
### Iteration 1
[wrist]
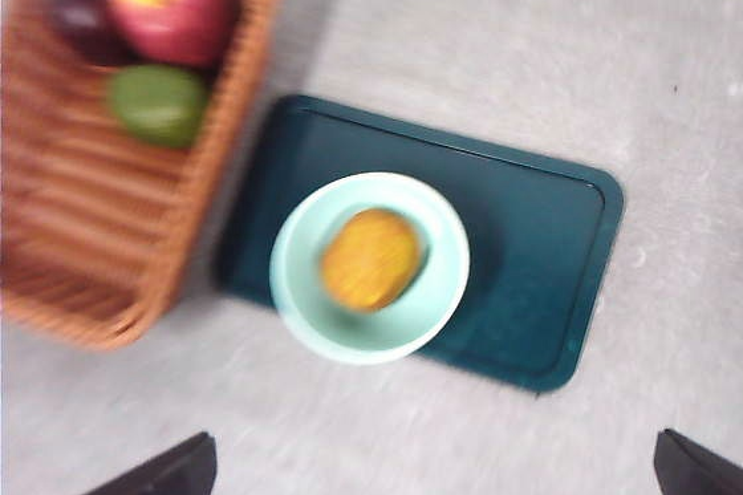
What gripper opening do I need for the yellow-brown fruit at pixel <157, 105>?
66 millimeters

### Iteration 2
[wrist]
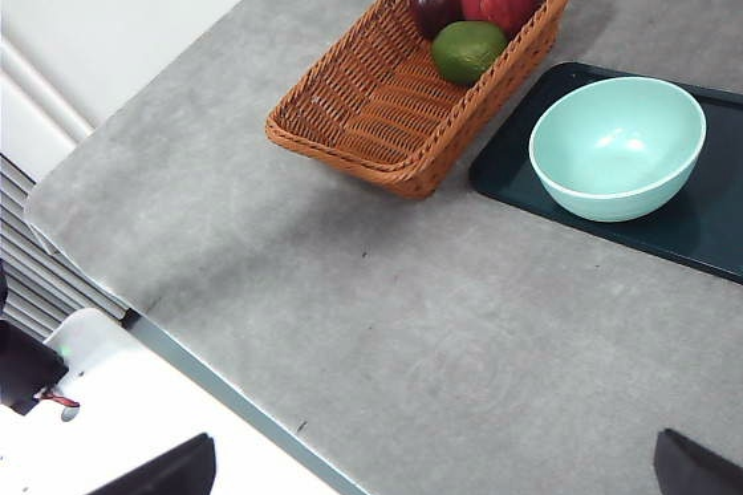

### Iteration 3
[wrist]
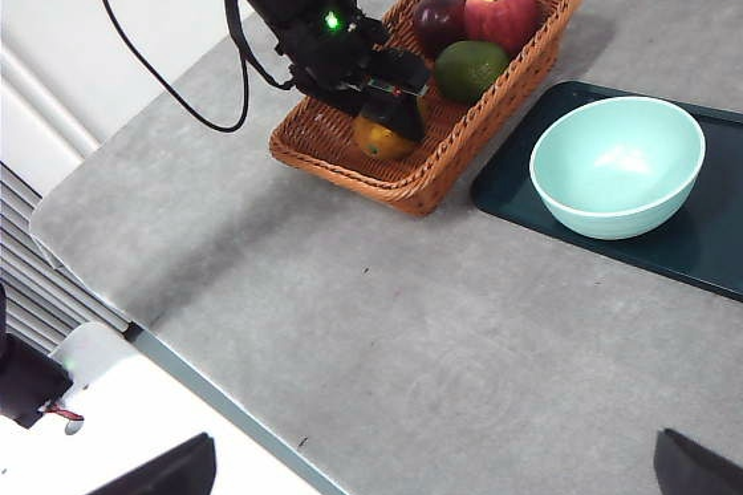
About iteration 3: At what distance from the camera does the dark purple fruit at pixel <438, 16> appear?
589 millimeters
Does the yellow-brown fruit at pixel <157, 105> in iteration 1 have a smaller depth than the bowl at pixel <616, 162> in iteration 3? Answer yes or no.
yes
